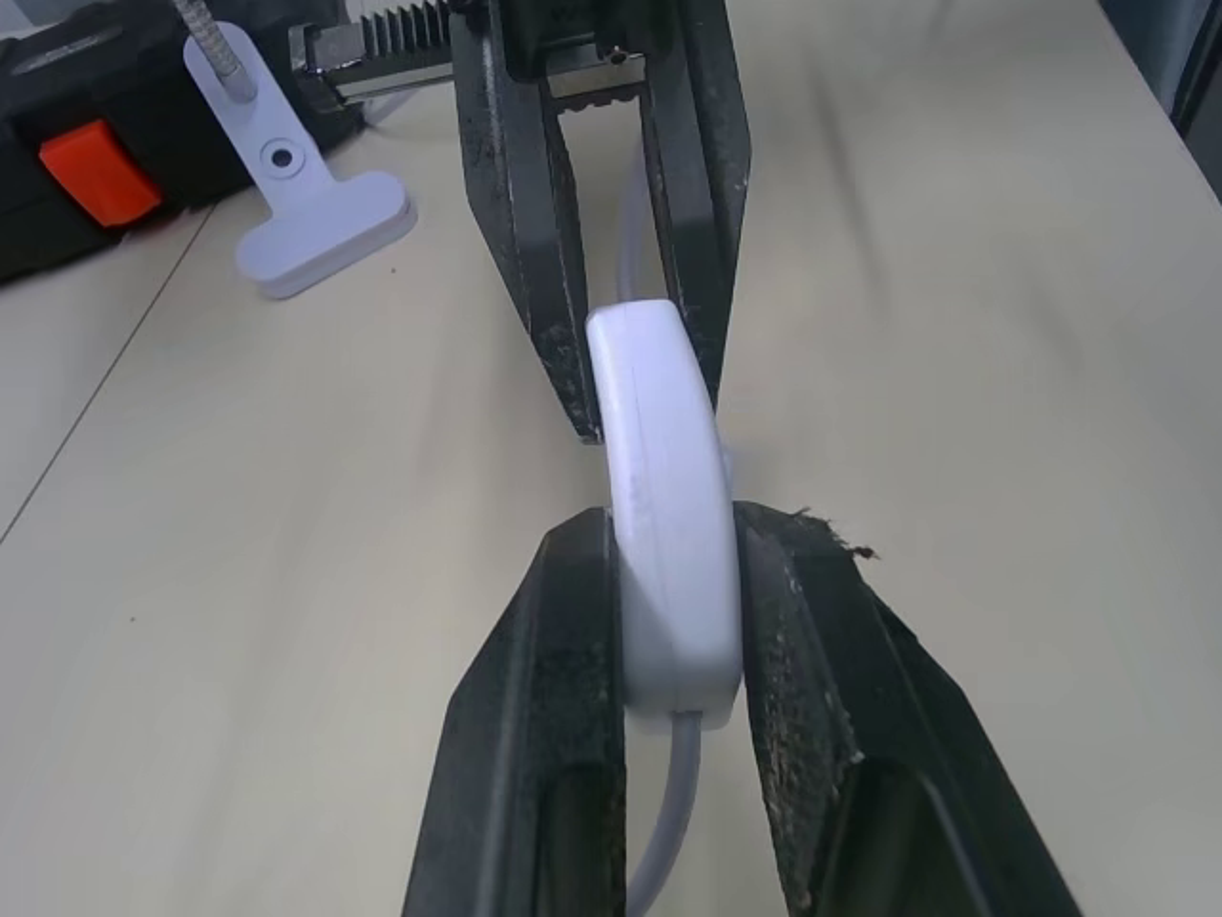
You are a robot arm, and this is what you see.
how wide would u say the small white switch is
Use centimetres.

1.3cm.

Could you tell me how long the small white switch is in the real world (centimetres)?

5.0cm.

